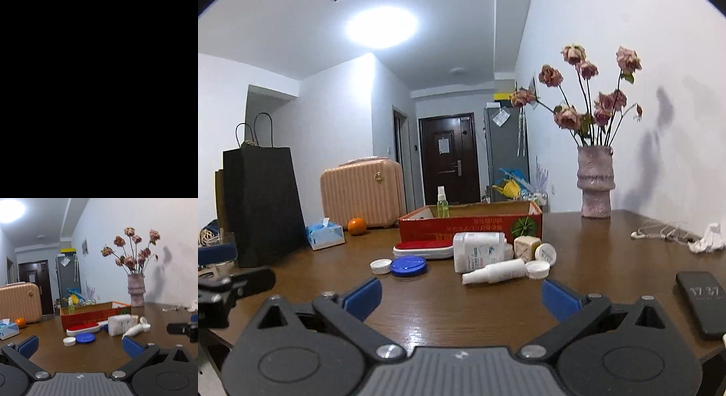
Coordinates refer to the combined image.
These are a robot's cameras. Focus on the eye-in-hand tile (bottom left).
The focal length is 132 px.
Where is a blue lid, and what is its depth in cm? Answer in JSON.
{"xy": [85, 337], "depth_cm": 42.5}
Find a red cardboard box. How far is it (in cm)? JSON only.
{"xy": [94, 317], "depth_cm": 56.6}
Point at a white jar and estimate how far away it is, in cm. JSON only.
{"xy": [119, 324], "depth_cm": 43.1}
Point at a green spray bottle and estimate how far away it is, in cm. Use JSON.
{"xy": [71, 306], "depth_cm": 72.6}
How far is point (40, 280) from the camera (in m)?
4.890
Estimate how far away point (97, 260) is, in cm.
211.9
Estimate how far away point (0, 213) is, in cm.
187.6
